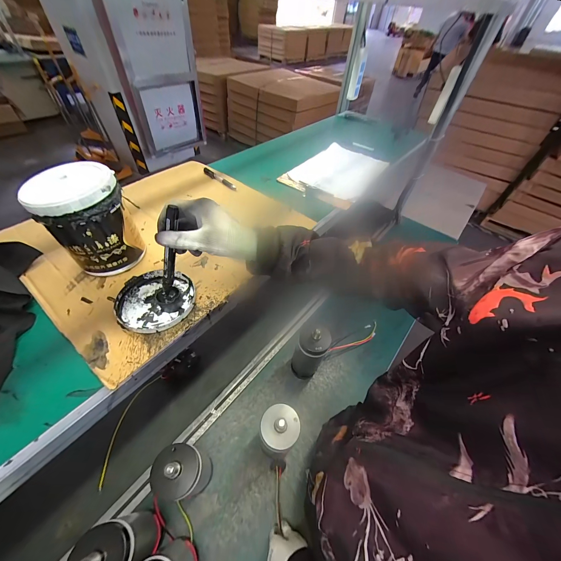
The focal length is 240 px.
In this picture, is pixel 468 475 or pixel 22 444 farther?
pixel 22 444

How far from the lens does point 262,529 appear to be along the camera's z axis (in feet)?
1.750

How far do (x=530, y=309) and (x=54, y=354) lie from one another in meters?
0.554

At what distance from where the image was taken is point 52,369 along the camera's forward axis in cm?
33.6

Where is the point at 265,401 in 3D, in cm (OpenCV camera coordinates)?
(-4.2, 35.1, 70.0)

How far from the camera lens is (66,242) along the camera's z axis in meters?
0.373

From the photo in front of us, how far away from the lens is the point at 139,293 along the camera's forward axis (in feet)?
1.353

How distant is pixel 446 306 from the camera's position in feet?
0.951

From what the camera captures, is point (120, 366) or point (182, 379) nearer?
point (120, 366)

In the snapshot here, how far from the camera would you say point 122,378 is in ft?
1.057

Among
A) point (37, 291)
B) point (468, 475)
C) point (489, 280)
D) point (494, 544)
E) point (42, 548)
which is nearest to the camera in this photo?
point (494, 544)

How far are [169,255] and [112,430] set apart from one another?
1.856 ft

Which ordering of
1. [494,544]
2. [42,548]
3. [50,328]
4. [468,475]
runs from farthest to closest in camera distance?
1. [42,548]
2. [50,328]
3. [468,475]
4. [494,544]

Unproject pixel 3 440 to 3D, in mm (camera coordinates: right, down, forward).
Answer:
(-319, 184, 278)

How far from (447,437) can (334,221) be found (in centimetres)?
46.0

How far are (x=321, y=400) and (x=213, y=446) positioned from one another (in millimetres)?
307

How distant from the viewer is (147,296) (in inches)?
15.93

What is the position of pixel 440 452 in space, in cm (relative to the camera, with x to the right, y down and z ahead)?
(15.6, 16.8, 23.6)

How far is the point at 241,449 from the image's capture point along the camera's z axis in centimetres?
61.0

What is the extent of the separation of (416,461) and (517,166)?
2501 mm

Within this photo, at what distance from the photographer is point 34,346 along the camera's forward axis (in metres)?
0.351

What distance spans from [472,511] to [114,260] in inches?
20.90

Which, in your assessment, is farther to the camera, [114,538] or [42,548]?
[42,548]
